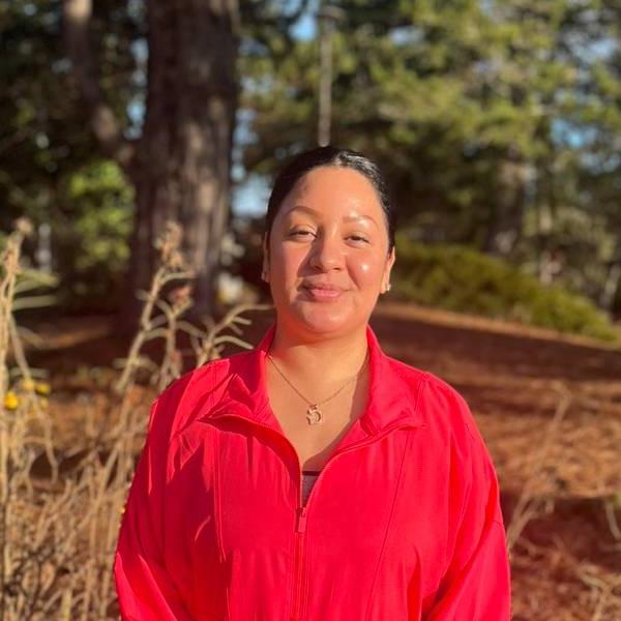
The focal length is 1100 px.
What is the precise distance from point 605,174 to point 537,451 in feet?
65.1

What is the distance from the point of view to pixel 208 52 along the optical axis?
8.97 meters

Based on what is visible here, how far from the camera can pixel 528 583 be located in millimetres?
4250

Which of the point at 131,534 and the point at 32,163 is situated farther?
the point at 32,163

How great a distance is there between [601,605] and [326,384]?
181 cm

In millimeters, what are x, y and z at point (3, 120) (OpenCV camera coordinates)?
(-3460, -2141, 12375)

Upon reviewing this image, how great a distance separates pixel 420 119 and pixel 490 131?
1.16 m

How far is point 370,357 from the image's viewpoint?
75.9 inches

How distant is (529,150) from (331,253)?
58.2 ft

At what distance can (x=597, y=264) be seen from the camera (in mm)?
27047

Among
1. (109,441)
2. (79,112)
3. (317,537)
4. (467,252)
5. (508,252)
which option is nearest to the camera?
(317,537)

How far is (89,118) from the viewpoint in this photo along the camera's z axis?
955cm

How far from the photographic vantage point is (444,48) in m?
16.0

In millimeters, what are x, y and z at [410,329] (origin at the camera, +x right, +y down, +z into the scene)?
(932, 179, 10242)

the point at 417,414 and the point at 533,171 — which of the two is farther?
the point at 533,171

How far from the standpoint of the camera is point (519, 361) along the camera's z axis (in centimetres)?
903

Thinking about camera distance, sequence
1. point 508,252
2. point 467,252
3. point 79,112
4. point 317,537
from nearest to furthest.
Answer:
point 317,537, point 79,112, point 467,252, point 508,252

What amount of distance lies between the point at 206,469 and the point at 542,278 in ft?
74.7

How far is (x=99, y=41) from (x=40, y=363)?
3.85 meters

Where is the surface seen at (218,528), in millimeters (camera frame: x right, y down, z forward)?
(-150, 357, 1801)

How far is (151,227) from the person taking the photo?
905cm

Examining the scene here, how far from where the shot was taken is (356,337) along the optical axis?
190 centimetres

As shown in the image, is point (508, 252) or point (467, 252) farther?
point (508, 252)
